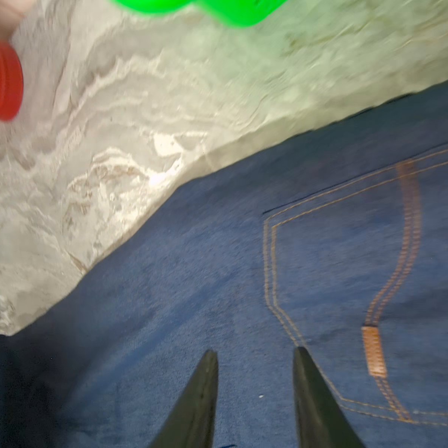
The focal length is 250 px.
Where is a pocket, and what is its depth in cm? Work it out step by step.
Location: (403, 285)
Endpoints: (395, 164), (434, 425)
Span in pixels = sqrt((434 - 395)^2 + (425 - 164)^2) = 264 px
True span ≈ 14.8 cm
Distance from the camera = focal length * true span / span in pixels = 250 * 14.8 / 264 = 14.0 cm
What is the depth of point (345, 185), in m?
0.143
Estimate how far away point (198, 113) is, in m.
0.218
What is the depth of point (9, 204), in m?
0.352
